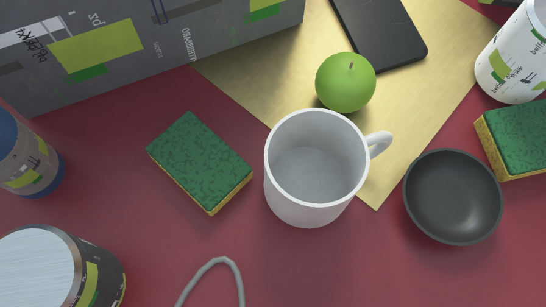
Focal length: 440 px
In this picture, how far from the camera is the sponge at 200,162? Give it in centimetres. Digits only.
41.4
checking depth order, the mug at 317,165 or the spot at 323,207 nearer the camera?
spot at 323,207
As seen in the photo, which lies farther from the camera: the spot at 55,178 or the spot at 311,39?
spot at 311,39
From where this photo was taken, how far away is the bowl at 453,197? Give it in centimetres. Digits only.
42.9
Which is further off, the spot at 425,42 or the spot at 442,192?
spot at 425,42
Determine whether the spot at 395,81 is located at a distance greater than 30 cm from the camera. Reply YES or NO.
YES.
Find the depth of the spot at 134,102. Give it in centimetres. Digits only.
46.5
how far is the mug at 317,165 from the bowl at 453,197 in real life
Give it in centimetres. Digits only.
13.6
